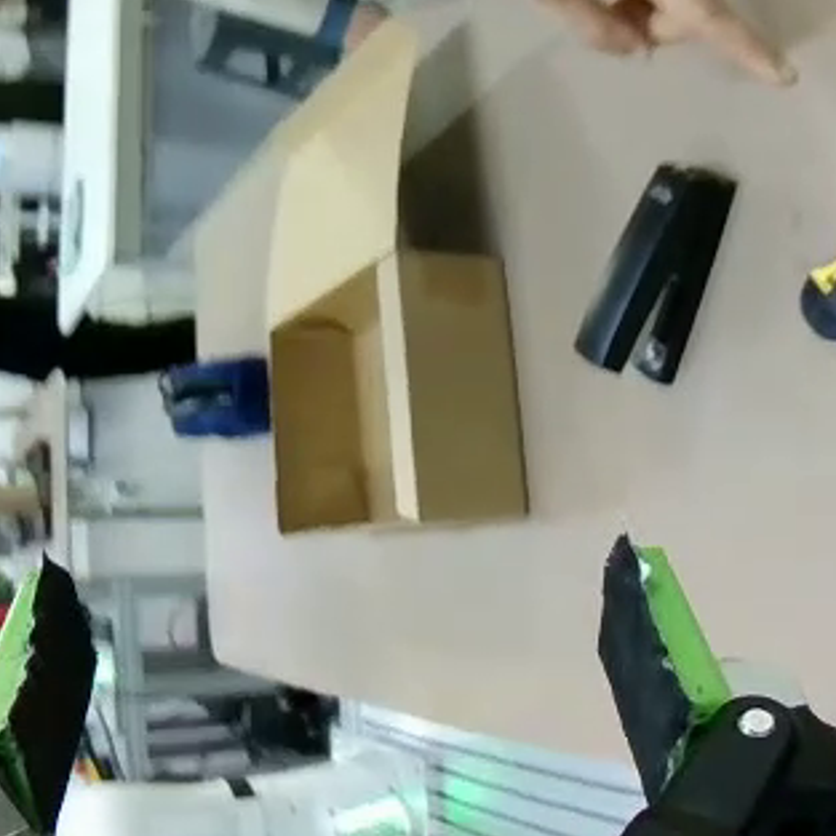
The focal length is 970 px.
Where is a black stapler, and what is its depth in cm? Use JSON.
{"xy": [666, 247], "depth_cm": 47.9}
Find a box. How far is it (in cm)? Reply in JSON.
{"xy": [393, 361], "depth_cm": 63.0}
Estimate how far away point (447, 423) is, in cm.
62.1
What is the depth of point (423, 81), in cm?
79.3
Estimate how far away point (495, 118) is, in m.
0.692
